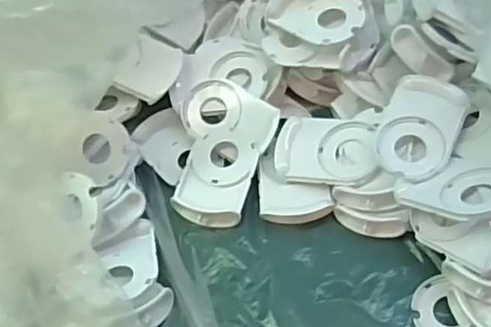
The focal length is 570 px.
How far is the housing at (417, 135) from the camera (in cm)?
42.8
